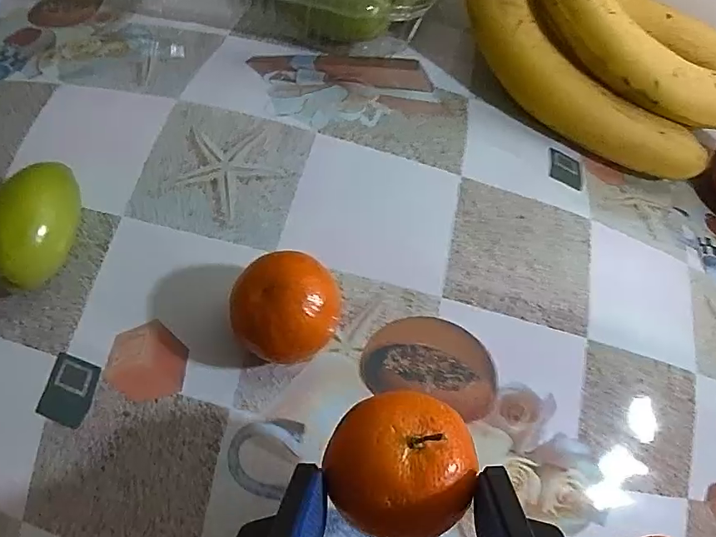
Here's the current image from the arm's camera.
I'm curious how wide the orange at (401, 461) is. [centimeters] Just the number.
3.6
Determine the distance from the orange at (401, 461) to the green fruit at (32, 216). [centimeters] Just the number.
14.6
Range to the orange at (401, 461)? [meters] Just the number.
0.113
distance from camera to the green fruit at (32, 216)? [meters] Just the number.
0.139
